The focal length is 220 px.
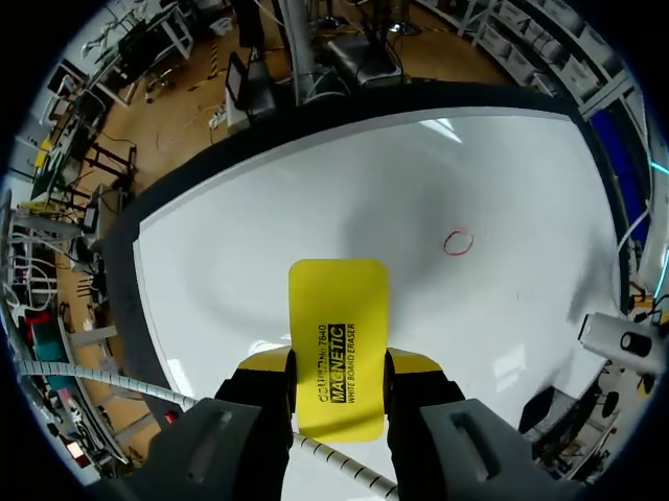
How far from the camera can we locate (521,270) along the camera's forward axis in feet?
0.62

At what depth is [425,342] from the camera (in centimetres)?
19.1

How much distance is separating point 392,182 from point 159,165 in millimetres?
1679

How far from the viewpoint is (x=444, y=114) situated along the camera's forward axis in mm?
207

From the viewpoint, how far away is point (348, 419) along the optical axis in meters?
0.09

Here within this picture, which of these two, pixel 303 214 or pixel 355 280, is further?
pixel 303 214

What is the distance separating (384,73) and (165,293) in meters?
1.04

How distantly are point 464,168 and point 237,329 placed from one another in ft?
0.97

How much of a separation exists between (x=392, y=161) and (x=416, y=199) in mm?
47

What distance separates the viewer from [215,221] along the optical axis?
0.682 feet

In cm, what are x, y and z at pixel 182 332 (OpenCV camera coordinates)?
(-18.6, 9.1, 20.0)

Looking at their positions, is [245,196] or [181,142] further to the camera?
[181,142]

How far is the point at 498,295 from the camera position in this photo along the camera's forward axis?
0.19m

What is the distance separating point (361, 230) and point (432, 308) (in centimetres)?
10.1

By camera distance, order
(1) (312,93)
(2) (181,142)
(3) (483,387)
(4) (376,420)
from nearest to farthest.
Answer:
(4) (376,420) < (3) (483,387) < (1) (312,93) < (2) (181,142)

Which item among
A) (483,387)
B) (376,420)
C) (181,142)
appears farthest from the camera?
(181,142)

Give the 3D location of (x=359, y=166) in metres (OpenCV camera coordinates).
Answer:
(0.019, -0.088, 0.206)

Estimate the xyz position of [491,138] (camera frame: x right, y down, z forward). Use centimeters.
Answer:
(19.5, -15.0, 20.3)

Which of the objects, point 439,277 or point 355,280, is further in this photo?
point 439,277

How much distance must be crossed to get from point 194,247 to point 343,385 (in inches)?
8.33

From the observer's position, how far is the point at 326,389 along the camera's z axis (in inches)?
3.52

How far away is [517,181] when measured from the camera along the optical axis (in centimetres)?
19.8

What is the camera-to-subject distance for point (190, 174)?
0.22m
